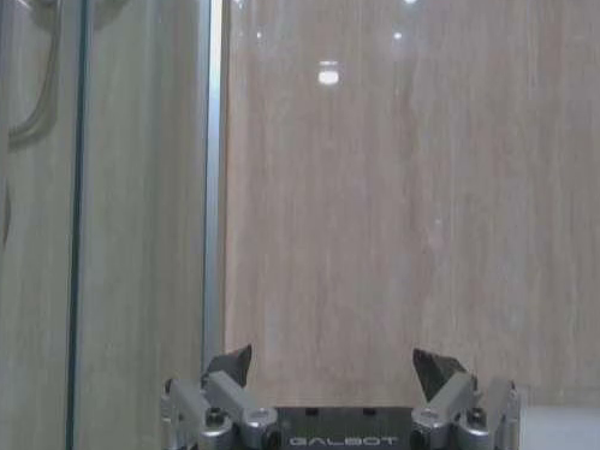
Q: More than 400 mm between the camera and the surface at 387,211? (yes/no)
A: yes
Q: Estimate how far from the lens the surface at 267,11 is. Answer in millimeters. Digits only.
A: 814
Q: Compare the depth of the surface at 580,76 and the surface at 334,439. Which is farther?
A: surface at 580,76
Q: What's the camera's distance to the surface at 584,126? Answer in millimeters. Digits only.
A: 680
Q: Depth of the surface at 577,300 from the viewer? Answer in millimeters. Digits only.
A: 655
Q: Report the depth value at the surface at 387,360. Answer in millimeters. Digits only.
A: 692
Q: how far the surface at 577,300 from the surface at 584,126
Answer in millimeters. Digits only.
A: 237
